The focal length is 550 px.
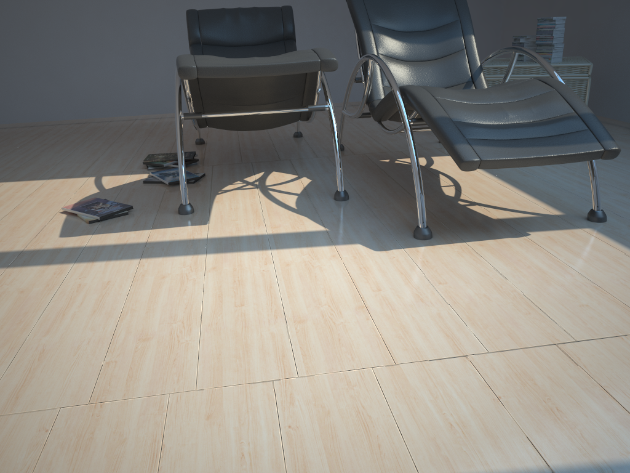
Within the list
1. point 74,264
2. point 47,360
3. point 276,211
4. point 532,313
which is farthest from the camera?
point 276,211

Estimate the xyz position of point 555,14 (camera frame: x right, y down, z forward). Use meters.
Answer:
(2.13, -1.97, 4.84)

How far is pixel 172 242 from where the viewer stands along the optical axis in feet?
7.41

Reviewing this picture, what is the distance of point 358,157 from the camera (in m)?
3.55

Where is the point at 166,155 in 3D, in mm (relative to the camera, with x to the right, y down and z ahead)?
(-975, -531, 3582)

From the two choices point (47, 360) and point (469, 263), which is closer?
point (47, 360)

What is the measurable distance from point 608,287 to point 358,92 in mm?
4439

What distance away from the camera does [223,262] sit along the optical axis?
2045 mm

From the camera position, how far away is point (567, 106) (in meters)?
2.21

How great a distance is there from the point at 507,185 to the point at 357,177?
2.63 ft

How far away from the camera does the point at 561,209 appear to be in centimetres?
244

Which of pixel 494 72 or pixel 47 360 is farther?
pixel 494 72

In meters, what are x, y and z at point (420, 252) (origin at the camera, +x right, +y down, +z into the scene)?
(0.40, 0.06, 2.05)

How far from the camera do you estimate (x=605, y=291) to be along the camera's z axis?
5.59 ft

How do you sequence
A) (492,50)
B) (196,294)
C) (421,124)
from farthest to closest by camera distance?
(492,50) → (421,124) → (196,294)

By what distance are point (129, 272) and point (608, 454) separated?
1583 mm

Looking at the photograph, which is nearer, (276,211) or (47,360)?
(47,360)

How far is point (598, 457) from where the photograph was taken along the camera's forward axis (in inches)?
42.0

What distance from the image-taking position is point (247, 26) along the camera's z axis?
3.71m

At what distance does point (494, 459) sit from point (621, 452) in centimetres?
25

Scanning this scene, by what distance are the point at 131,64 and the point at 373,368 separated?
16.0ft

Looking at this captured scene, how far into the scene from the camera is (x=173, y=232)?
7.78ft

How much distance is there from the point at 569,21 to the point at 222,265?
13.6 feet
